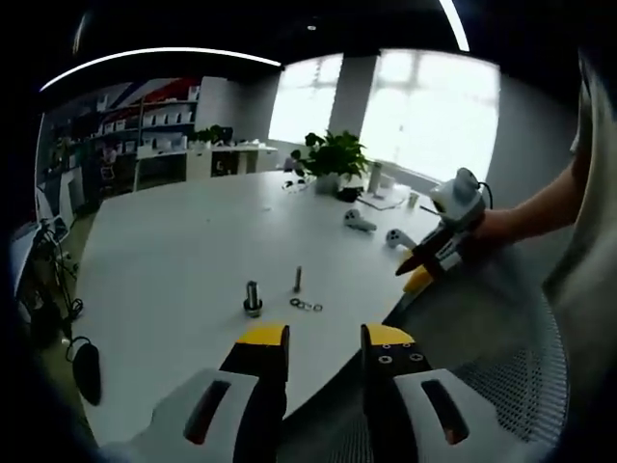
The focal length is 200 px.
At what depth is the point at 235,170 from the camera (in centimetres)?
334.1

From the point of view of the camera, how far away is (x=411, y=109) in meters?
2.194

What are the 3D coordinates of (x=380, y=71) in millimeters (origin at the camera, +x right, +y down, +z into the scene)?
(870, -2466, 2248)

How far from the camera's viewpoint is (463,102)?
1.699 meters

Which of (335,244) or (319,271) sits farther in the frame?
(335,244)

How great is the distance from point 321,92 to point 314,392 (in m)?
3.945

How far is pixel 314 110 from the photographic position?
3.203m

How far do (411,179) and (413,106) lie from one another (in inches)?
41.36

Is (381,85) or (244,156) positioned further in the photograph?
(244,156)

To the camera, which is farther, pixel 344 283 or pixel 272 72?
pixel 272 72

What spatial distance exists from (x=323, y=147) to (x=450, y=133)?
203.8 centimetres

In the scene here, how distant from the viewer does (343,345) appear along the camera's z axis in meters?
0.316

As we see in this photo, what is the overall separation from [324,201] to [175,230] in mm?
692

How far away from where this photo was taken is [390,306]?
0.421 m

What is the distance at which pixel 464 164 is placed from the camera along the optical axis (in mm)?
1977

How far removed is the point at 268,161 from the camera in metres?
3.322

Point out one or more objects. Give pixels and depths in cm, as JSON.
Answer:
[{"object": "white table", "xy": [174, 261], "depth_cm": 40.0}, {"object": "potted plant", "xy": [330, 154], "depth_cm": 102.8}, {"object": "thin stud", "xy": [297, 278], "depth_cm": 40.2}, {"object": "thick threaded stud", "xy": [253, 298], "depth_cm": 32.2}]

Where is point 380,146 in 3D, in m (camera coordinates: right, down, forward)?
(0.827, -1.282, 2.644)
